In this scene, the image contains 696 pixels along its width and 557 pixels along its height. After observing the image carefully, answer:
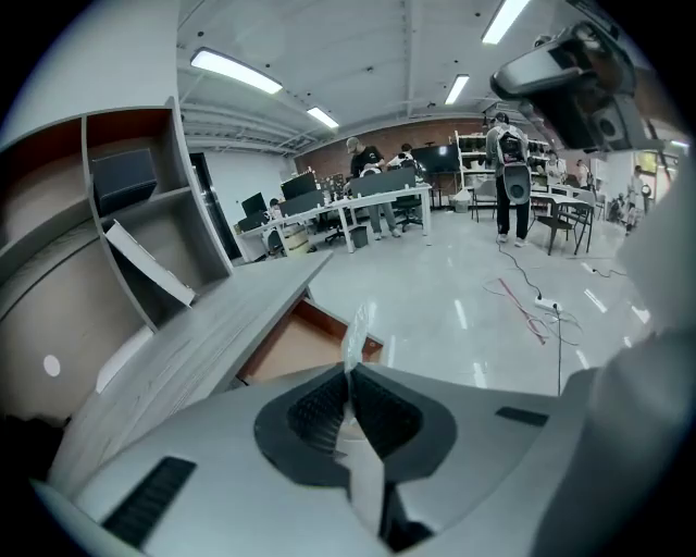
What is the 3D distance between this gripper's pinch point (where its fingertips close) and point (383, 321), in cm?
109.3

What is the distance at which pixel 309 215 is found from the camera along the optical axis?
2.38 meters

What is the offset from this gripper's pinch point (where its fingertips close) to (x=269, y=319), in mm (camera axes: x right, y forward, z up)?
(-99, 71, 7)

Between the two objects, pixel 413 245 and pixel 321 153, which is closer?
pixel 413 245

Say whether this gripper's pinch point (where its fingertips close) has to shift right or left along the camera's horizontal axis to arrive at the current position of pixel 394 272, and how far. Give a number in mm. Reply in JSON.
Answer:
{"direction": "right", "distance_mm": 512}

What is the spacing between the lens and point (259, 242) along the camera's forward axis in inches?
143.12

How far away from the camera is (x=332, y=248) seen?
3023 mm

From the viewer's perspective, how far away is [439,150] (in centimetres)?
311.6

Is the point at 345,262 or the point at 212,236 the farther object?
the point at 345,262

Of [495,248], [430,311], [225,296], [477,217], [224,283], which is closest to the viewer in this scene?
[225,296]

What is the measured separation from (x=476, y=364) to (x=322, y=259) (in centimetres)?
93.4

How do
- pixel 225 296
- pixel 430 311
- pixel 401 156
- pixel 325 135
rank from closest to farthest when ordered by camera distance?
pixel 225 296 < pixel 430 311 < pixel 401 156 < pixel 325 135

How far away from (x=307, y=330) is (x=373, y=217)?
9.090 ft

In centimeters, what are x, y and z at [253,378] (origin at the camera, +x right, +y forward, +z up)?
(-14.2, 21.0, -15.2)

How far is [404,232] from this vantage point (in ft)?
9.41

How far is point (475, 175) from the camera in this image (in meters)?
2.89

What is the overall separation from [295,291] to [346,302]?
1239 millimetres

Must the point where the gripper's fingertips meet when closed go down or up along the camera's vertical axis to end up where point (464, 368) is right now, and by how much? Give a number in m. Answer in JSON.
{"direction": "down", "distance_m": 0.401}

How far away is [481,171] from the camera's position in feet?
9.20

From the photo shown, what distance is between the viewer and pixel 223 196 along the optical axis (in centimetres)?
270.1

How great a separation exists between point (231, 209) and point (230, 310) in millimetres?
3849

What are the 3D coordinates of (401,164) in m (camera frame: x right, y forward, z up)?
(0.755, 1.858, 1.558)

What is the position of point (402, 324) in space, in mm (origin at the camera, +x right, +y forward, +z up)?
(394, 1065, -308)

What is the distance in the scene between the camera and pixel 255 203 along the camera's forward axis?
2.64 metres

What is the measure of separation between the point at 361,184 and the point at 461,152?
3307 mm

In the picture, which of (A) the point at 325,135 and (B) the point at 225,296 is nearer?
(B) the point at 225,296

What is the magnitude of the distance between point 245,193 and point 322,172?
7.468ft
